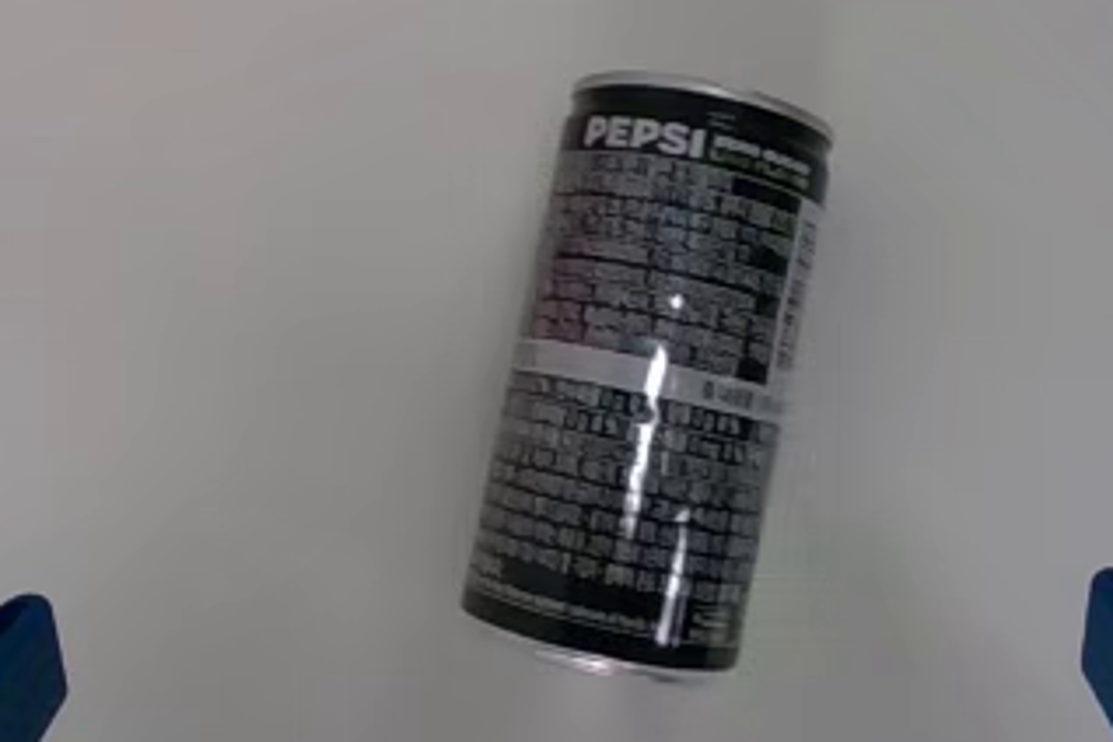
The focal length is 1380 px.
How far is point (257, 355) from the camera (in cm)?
31.1
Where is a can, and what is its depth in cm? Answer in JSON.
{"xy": [642, 418], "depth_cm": 24.0}
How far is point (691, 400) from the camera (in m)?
0.241
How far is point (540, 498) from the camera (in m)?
0.243
